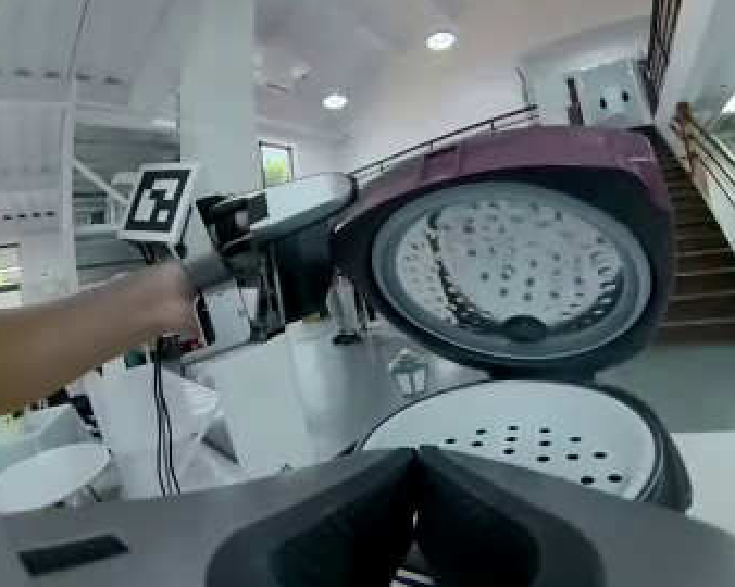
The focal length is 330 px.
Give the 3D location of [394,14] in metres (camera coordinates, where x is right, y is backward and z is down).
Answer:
(0.352, -5.483, -5.696)

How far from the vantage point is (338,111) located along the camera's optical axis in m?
8.192

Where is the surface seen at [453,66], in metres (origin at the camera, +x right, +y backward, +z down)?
(1.775, -6.303, -5.132)

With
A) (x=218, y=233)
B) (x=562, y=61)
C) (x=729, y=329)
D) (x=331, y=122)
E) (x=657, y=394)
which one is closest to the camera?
(x=218, y=233)

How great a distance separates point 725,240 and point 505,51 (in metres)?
5.977

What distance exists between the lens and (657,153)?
10.820 feet

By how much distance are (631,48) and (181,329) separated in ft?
28.004

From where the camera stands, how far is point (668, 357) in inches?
62.43

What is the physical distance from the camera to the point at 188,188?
22.2 cm

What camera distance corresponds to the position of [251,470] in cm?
130.2

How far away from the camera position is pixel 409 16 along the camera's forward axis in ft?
18.338

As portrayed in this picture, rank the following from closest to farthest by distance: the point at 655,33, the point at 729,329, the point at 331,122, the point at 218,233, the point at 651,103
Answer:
the point at 218,233 → the point at 729,329 → the point at 655,33 → the point at 651,103 → the point at 331,122

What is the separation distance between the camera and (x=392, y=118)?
7.494 metres

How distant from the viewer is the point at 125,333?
242mm

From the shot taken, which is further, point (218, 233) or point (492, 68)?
point (492, 68)

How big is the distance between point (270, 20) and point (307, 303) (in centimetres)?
725.3

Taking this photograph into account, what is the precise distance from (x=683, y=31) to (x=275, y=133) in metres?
7.841

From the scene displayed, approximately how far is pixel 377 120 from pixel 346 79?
126.6 centimetres

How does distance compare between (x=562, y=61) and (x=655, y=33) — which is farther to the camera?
(x=562, y=61)

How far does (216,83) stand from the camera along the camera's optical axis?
117.1cm

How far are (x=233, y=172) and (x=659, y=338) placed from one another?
287.9 cm

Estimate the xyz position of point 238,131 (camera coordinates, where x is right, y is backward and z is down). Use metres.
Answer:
(-0.536, -1.232, -0.643)

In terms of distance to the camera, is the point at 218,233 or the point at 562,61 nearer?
the point at 218,233
